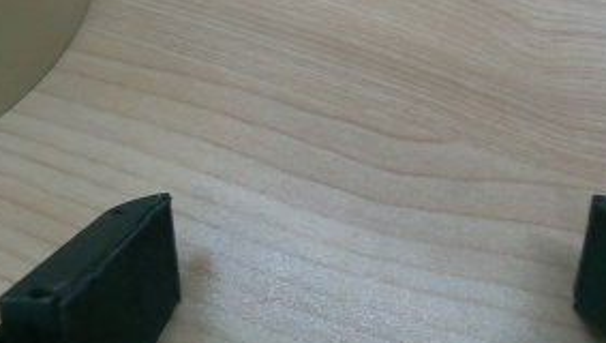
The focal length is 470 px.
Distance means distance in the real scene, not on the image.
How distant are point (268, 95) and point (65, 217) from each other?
0.06 meters

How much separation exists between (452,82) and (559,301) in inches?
2.41

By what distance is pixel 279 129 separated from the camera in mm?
120

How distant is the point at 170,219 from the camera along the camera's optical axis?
8.4 centimetres

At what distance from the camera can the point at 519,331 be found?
92 millimetres

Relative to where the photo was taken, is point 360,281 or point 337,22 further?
point 337,22

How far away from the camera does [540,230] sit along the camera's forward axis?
102mm

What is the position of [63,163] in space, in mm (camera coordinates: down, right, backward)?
(-2, -59, -120)

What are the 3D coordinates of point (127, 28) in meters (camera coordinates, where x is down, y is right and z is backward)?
(-0.042, -0.051, -0.142)

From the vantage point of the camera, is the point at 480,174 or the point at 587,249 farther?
the point at 480,174

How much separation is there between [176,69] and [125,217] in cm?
6.6

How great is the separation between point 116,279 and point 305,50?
0.285 feet

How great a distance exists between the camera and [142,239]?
0.07 m

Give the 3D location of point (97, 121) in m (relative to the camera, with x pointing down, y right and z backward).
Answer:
(-0.013, -0.053, -0.126)

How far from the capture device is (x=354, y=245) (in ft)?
0.34

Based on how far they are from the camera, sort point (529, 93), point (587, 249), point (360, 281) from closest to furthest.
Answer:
1. point (587, 249)
2. point (360, 281)
3. point (529, 93)

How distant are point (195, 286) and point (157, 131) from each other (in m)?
0.04

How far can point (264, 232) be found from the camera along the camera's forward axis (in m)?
0.11

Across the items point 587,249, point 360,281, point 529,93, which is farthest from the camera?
point 529,93

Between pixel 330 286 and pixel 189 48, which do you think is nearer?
pixel 330 286

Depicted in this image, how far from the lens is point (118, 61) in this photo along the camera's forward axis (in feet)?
0.45

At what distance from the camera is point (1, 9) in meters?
0.12

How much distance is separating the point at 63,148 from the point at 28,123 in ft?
0.04
